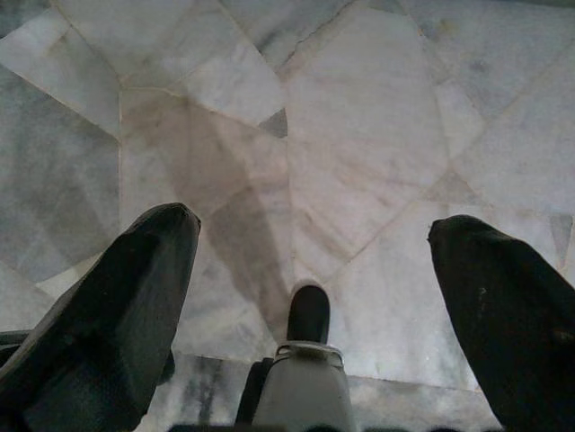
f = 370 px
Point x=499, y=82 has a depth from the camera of 67.1 centimetres.
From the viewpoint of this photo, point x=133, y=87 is 70.0 centimetres away.
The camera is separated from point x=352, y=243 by 65.8 centimetres.
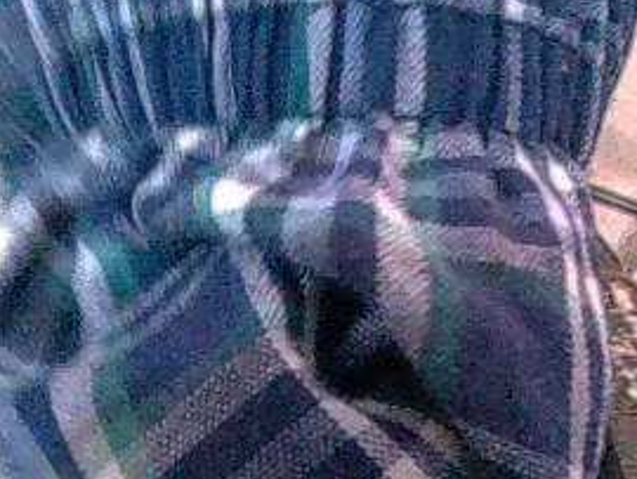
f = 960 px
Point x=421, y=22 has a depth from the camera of 7.7 centimetres.
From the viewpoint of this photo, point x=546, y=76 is 8.1 centimetres away.
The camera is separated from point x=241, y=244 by 6.5 centimetres.
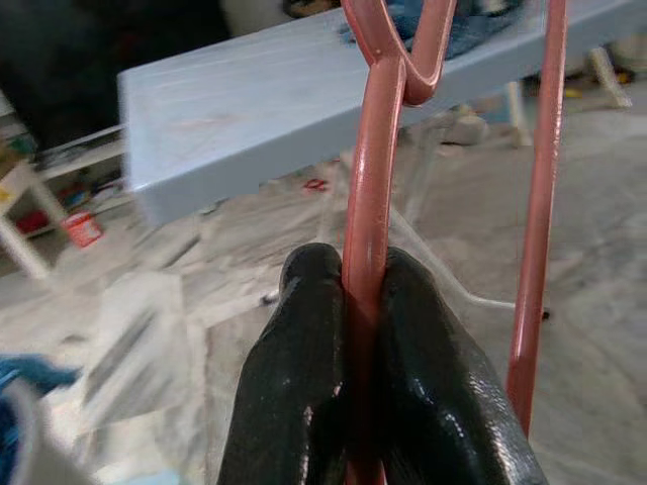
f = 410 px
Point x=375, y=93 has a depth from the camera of 8.5 centimetres.
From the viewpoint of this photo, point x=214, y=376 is 108.4 centimetres away.
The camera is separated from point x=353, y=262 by 7.7 centimetres.
